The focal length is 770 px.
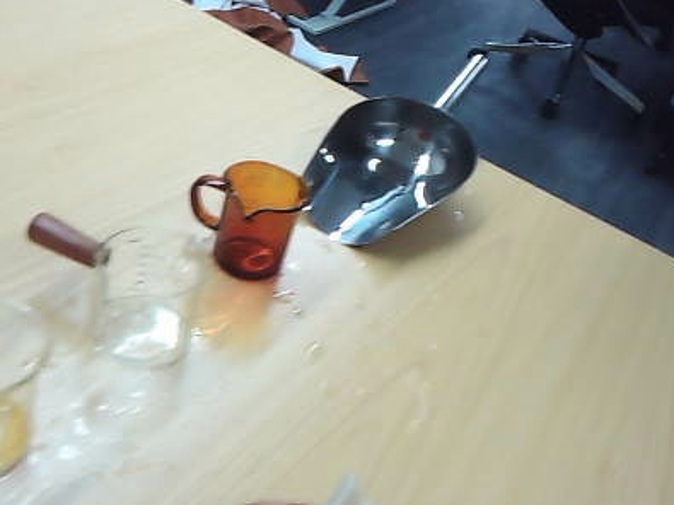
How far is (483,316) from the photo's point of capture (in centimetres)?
56.0

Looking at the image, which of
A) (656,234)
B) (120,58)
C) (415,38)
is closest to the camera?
(120,58)

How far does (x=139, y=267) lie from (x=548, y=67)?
9.378 feet

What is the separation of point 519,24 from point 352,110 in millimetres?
3054

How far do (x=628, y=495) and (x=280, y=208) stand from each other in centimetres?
27.4

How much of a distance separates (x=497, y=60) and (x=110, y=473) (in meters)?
2.857

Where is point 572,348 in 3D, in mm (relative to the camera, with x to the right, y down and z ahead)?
(170, 70, 557)

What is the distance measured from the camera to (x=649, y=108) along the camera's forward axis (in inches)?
114.79

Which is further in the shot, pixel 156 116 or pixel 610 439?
pixel 156 116

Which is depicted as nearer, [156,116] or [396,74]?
[156,116]

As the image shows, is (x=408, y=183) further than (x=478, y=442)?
Yes

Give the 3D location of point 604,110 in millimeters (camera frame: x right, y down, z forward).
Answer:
(994, -529, 2880)

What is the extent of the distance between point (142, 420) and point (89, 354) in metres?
0.054

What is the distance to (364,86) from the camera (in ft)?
8.289

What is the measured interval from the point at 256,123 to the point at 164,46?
14.5 cm

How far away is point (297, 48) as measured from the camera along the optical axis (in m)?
2.521

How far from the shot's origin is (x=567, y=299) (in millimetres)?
605

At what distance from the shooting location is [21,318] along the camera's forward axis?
439mm

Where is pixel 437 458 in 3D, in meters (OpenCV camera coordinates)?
(0.058, 0.118, 0.444)

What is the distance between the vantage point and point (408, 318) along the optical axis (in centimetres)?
53.6

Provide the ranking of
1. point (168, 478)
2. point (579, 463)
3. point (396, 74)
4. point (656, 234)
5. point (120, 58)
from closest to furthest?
point (168, 478)
point (579, 463)
point (120, 58)
point (656, 234)
point (396, 74)

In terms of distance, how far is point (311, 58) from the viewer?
2.498 metres

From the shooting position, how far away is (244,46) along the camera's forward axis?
0.809m
